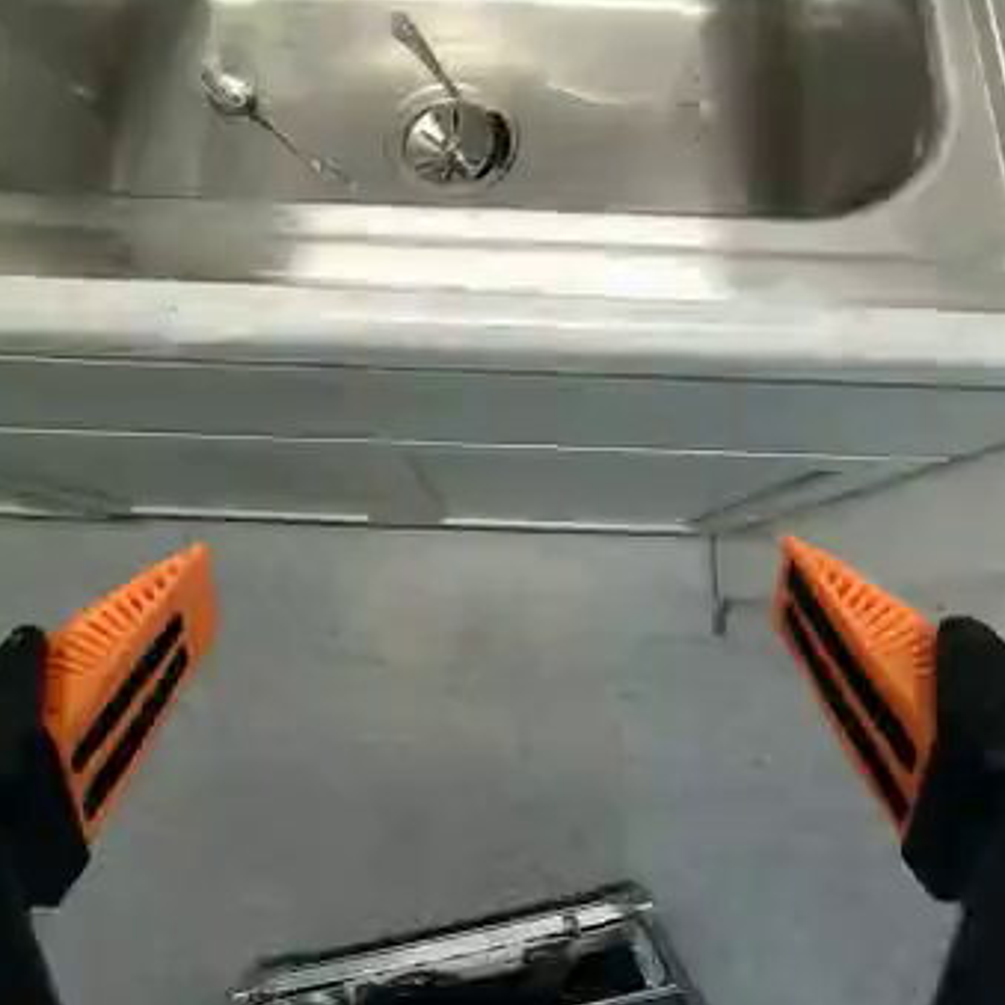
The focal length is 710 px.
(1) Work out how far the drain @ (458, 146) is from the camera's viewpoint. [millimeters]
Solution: ~585 mm
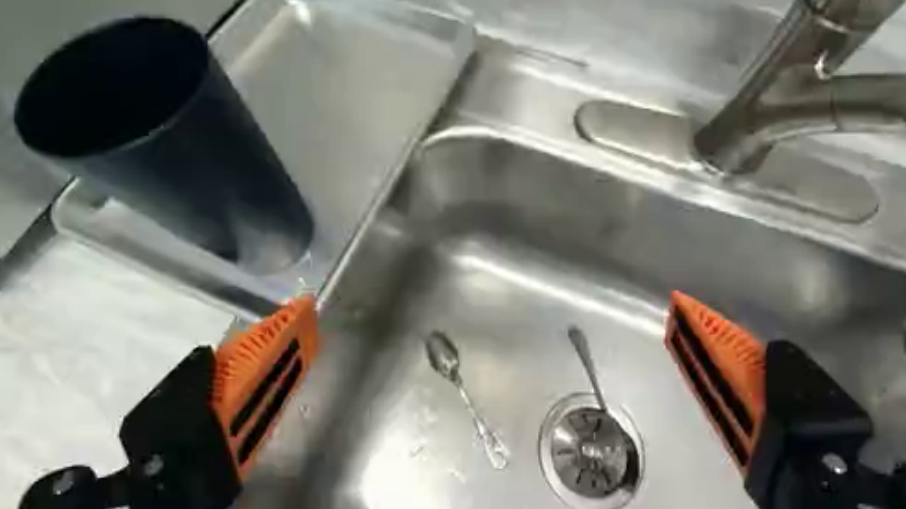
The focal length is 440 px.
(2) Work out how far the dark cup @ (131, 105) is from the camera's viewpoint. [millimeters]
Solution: ~242 mm
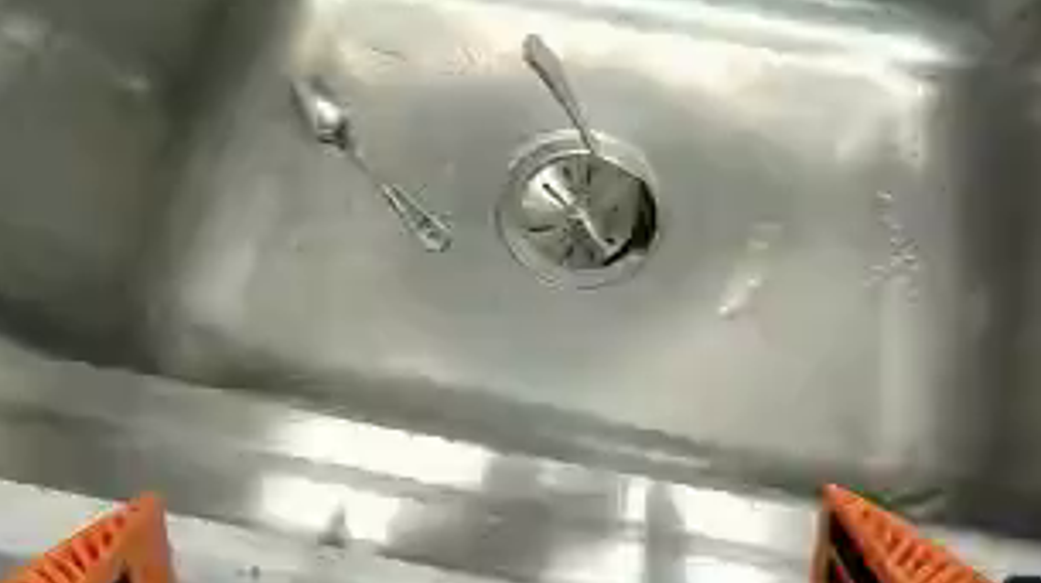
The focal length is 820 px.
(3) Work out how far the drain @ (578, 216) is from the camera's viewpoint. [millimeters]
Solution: ~545 mm
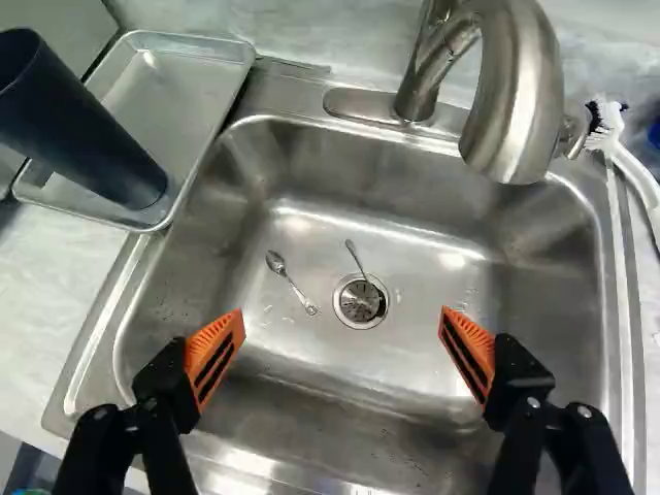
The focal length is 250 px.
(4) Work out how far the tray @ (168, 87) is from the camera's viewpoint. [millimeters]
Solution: ~383 mm
